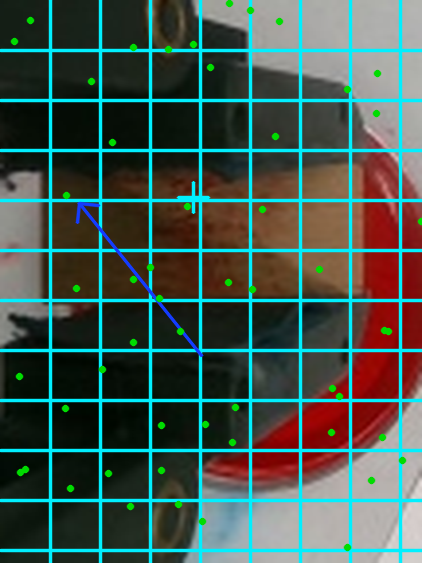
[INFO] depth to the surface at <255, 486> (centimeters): 16.9
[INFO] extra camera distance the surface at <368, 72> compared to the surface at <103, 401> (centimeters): 10.0
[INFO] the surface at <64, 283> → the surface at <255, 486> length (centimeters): 7.8
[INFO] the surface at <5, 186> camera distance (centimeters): 16.8
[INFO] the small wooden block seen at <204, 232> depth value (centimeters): 10.6
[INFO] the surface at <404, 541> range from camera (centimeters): 19.0
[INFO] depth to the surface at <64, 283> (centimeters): 10.8
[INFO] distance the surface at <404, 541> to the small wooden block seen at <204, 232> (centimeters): 11.2
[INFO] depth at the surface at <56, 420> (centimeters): 9.1
